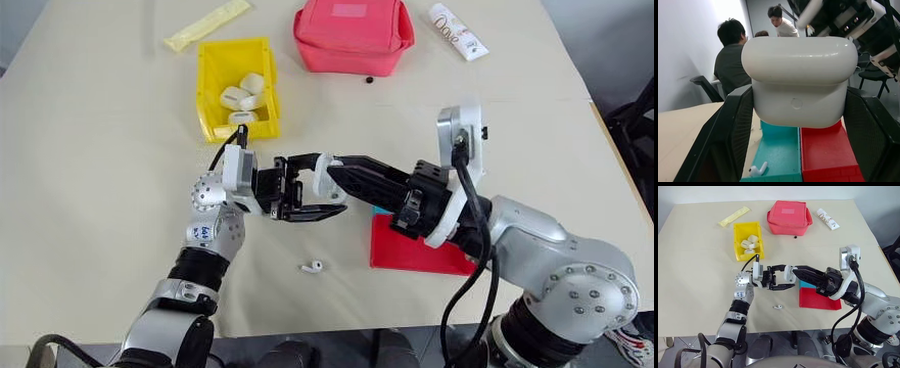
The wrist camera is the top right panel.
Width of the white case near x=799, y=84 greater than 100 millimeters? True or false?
false
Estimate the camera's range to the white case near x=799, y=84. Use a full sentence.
Along the camera's viewing axis, the white case near x=799, y=84 is 8 centimeters out.
